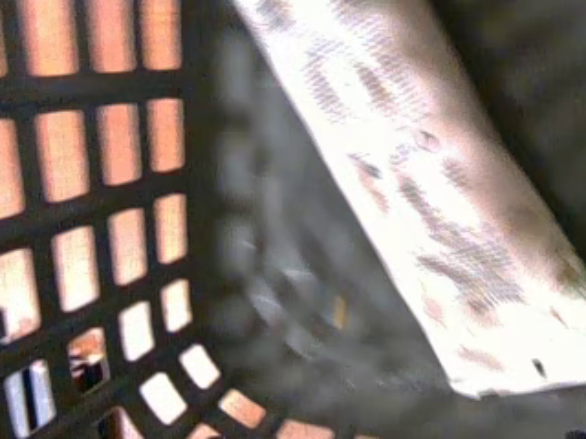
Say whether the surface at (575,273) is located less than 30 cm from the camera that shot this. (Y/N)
Y
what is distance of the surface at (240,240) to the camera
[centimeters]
25.5
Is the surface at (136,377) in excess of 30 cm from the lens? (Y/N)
N
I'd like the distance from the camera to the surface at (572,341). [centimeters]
19.2
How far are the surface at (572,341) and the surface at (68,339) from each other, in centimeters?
16.6
